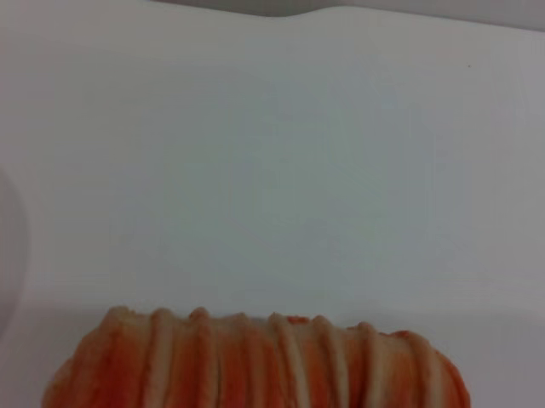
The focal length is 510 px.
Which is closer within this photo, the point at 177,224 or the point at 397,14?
the point at 177,224

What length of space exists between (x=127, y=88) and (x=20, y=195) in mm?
89

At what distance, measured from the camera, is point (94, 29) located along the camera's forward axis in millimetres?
331

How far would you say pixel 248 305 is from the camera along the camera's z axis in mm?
243

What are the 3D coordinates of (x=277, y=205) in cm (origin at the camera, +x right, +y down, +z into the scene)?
(-0.1, 0.0, 27.4)

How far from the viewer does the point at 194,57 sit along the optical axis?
328mm

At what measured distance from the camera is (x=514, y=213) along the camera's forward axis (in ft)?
0.914

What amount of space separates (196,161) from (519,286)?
179 mm

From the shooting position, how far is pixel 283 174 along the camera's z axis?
28.6cm

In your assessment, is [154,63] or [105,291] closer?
[105,291]

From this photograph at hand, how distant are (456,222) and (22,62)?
26.8 cm

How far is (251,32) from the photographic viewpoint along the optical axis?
34.6 cm

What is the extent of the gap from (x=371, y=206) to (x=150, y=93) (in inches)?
5.78

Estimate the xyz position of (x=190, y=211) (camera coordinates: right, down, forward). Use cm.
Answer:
(-4.5, 0.3, 26.4)

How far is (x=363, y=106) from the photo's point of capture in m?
0.319

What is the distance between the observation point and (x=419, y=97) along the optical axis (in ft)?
1.057

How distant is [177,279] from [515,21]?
28.8 cm

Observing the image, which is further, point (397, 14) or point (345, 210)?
point (397, 14)

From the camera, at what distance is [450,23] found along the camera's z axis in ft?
1.188

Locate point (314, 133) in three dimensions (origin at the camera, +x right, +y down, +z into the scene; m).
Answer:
(0.021, -0.042, 0.305)

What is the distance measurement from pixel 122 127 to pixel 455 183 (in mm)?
189
